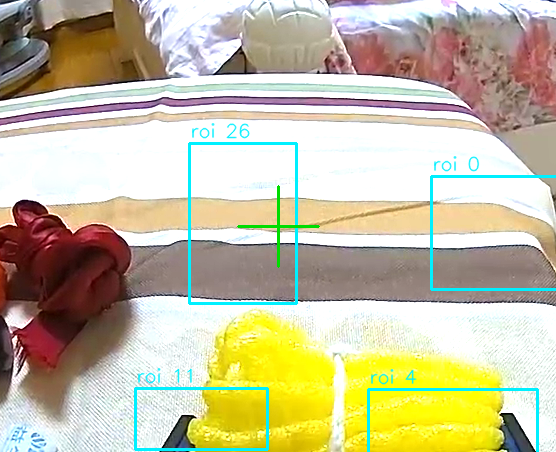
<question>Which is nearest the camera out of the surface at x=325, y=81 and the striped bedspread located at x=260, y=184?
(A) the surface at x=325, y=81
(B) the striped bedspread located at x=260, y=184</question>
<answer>B</answer>
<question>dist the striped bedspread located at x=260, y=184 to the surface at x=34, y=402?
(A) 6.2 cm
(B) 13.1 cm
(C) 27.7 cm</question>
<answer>B</answer>
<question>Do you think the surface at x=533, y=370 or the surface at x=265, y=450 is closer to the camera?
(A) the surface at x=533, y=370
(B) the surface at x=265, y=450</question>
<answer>B</answer>
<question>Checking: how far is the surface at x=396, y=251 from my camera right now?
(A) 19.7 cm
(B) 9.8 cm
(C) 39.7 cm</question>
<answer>A</answer>
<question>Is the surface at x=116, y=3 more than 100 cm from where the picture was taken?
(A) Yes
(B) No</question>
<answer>A</answer>
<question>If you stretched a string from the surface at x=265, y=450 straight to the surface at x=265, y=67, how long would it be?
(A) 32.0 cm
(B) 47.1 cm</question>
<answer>B</answer>
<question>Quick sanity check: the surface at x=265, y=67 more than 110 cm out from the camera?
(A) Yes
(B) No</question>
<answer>B</answer>
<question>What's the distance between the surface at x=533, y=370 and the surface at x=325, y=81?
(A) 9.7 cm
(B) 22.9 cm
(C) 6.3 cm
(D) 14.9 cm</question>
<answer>B</answer>
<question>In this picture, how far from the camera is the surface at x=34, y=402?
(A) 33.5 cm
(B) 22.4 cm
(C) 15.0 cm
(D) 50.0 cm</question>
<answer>C</answer>
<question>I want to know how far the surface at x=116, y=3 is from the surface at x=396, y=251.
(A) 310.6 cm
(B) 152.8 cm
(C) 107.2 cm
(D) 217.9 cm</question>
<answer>D</answer>
